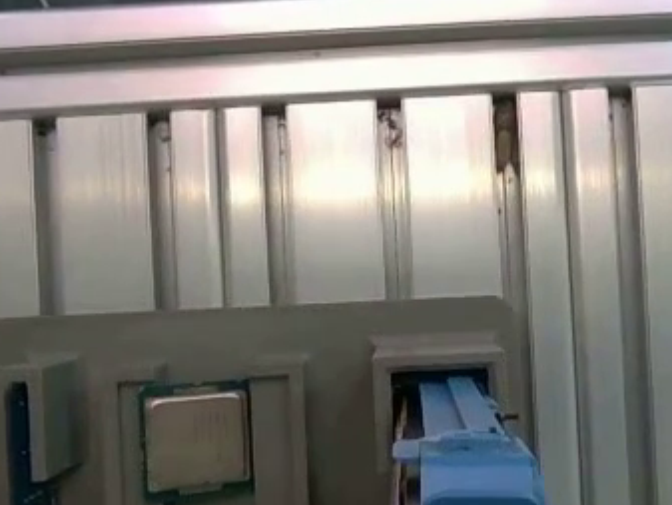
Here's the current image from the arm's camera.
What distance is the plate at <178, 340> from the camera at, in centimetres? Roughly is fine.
About 27 cm from the camera.
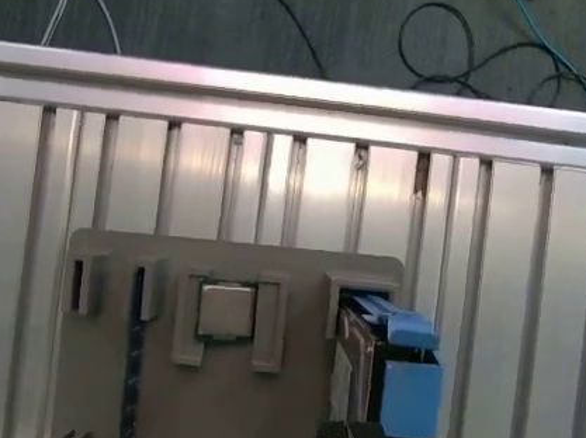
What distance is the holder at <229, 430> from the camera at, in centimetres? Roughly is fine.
About 34 cm from the camera.
